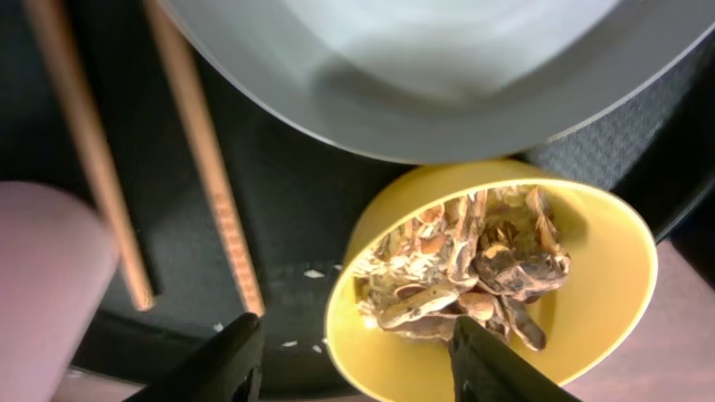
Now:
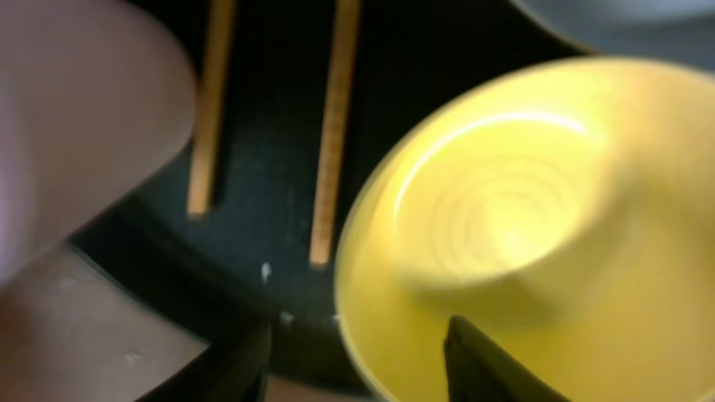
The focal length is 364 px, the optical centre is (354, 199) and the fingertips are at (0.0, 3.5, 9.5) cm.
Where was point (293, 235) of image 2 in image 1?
[228, 297]
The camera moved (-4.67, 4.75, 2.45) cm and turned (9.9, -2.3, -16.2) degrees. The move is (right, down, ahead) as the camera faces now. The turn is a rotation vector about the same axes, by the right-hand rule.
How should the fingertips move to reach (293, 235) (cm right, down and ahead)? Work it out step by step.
Same point in image 1: (228, 297)
Lens distortion: small
With the camera's turn undone = (228, 297) rotated by (-9.9, 2.3, 16.2) degrees = (205, 326)
Shift in y = 326 − 235 = 91 px
Pixels from centre = 326 − 199 = 127 px
Depth = (focal length × move down − pixels from centre × move ahead) ÷ shift = (364 × 4.75 − 127 × 2.45) ÷ 91 = (1729 − 311.15) ÷ 91 = 1417.85 ÷ 91 = 15.6 cm
Right of the camera = (x − centre x) × depth ÷ focal length = (293 − 354) × 15.6 ÷ 364 = -2.6 cm
Down from the camera = (y − centre y) × depth ÷ focal length = (235 − 199) × 15.6 ÷ 364 = 1.5 cm
From the fingertips = (right, down, depth) − fingertips = (-2.6, 1.5, 15.6) − (0.0, 3.5, 9.5) = (-2.6, -2.0, 6.1) cm
Between the fingers? no
